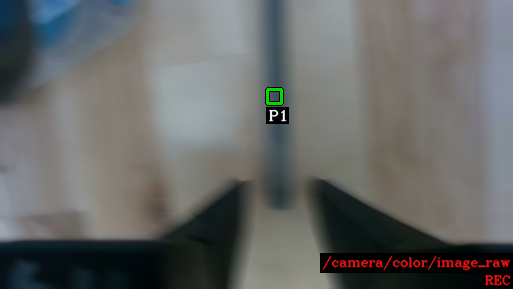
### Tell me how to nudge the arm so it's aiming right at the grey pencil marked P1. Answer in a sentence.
Translate 0.4 centimetres left and 3.8 centimetres up.

